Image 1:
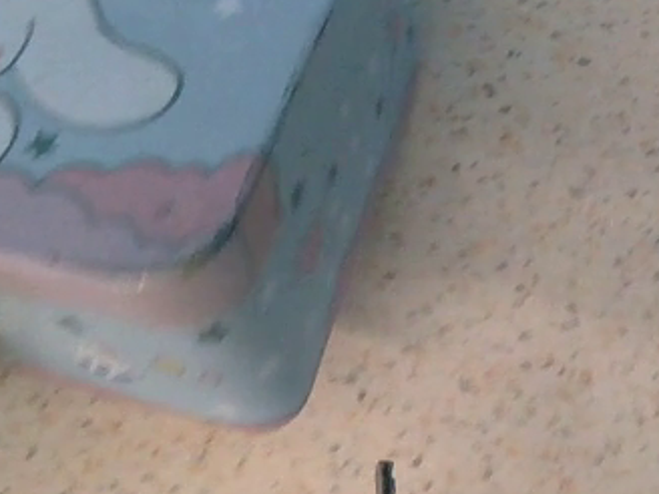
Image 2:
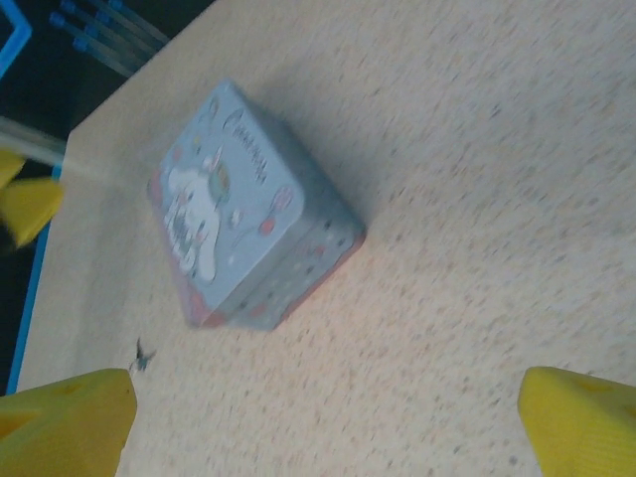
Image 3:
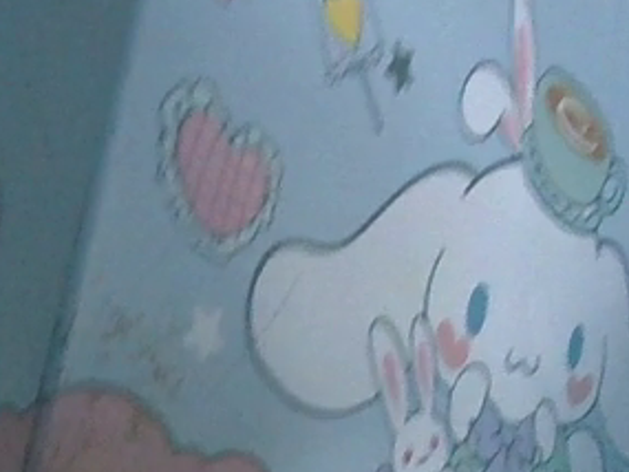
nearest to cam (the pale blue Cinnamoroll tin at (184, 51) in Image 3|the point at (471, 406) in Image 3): the pale blue Cinnamoroll tin at (184, 51) in Image 3
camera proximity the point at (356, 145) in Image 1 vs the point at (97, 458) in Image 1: the point at (356, 145) in Image 1
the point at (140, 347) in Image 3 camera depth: 8.7 centimeters
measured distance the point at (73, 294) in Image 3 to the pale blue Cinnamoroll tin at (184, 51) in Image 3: 2.8 centimeters
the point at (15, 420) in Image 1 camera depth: 25.1 centimeters
